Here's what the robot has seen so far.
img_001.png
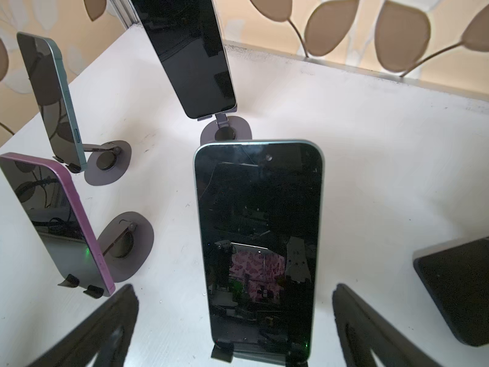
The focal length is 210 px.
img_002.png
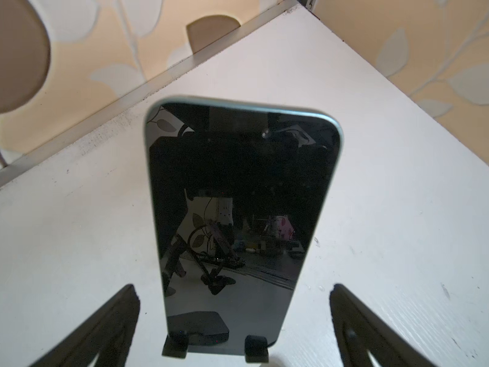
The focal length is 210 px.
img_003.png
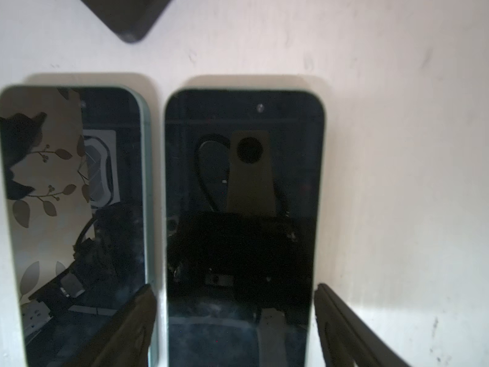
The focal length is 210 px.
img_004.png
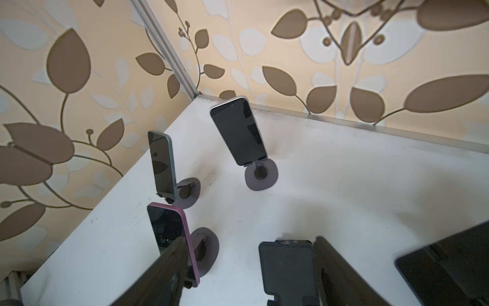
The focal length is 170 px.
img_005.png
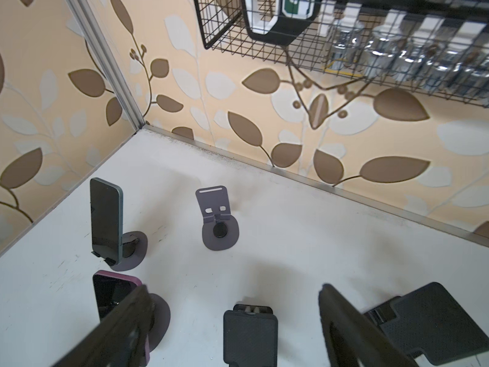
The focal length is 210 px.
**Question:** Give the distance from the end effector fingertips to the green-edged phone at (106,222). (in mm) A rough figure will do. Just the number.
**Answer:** 356

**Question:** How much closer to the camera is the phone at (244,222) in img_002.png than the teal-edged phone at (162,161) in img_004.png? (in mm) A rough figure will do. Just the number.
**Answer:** 272

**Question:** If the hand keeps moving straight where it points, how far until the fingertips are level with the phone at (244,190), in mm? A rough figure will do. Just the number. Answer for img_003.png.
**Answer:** 21

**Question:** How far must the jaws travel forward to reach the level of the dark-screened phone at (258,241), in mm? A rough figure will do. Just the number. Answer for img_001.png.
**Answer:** 34

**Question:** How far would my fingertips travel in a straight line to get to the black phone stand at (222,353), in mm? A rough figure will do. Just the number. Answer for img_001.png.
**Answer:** 93

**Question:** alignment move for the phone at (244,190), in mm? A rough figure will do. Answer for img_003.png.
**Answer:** 6 right; 40 up

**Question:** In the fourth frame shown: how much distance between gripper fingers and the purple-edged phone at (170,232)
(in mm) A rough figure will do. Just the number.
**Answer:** 228

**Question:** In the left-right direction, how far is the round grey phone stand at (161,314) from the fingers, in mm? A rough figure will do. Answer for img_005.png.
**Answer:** 132 left

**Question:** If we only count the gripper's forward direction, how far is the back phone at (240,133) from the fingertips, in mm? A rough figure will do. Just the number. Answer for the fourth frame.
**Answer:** 245

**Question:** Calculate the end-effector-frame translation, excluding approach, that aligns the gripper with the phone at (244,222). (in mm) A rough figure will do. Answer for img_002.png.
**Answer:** 5 right; 31 up

